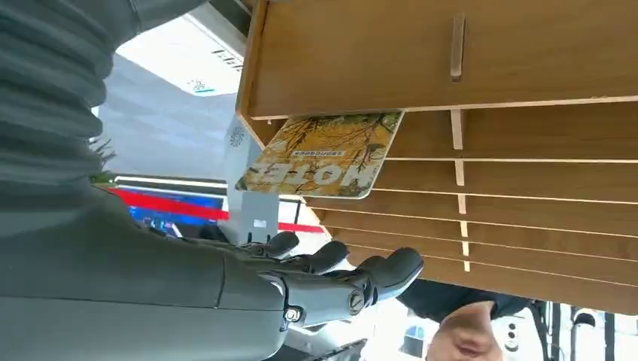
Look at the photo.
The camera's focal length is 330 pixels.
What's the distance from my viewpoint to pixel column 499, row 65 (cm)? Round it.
11 cm
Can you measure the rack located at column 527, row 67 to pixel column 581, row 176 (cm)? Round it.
6 cm
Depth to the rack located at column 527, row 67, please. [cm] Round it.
11 cm
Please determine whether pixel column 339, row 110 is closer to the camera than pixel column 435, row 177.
yep
